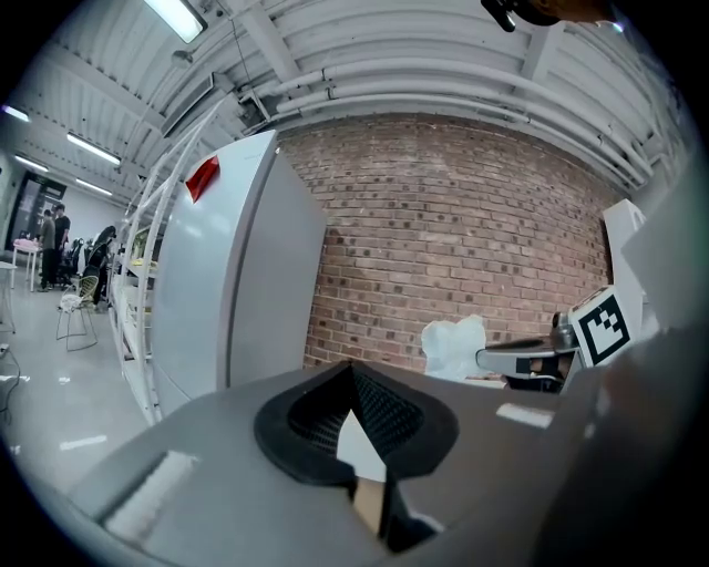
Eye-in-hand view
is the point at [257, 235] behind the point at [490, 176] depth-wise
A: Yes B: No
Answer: B
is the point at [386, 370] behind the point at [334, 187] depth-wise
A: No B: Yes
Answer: A
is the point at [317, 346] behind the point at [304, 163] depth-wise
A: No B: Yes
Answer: A
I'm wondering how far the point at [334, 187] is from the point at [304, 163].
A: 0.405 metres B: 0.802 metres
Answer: A
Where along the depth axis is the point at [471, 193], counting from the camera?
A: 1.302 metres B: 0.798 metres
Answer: B
